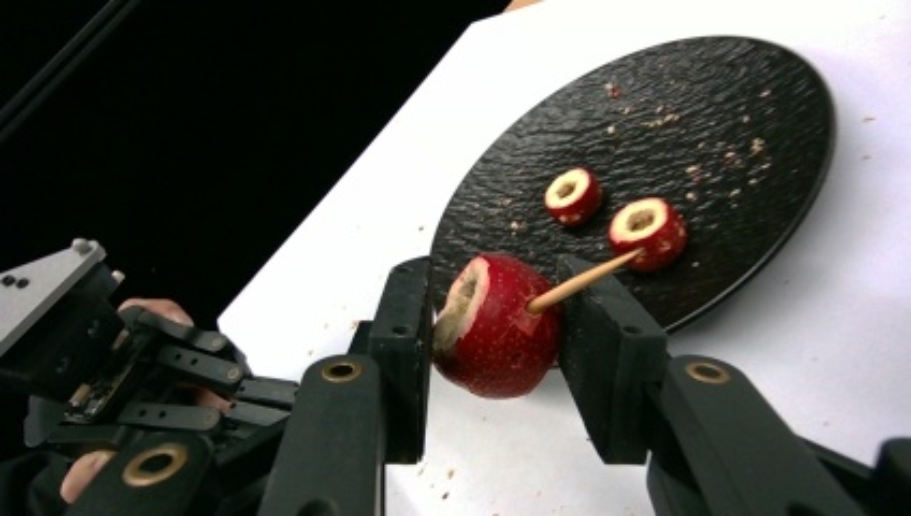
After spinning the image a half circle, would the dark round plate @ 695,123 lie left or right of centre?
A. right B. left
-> B.
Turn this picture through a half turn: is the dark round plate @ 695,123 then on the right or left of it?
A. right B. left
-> B.
